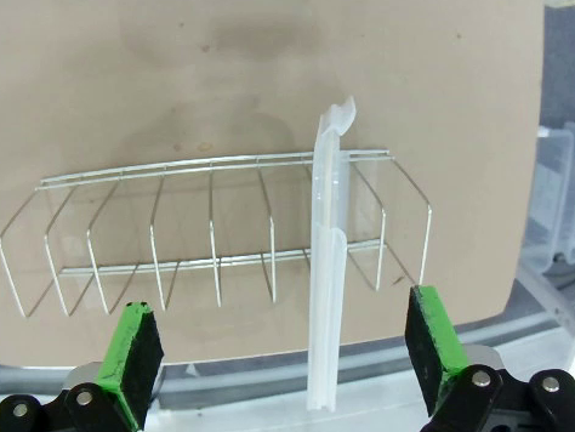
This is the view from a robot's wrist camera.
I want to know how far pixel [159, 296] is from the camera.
About 39.7cm
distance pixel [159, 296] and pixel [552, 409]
About 36.6cm
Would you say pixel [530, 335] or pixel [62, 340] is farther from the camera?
Pixel [530, 335]
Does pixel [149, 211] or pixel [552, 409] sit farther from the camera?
Pixel [149, 211]
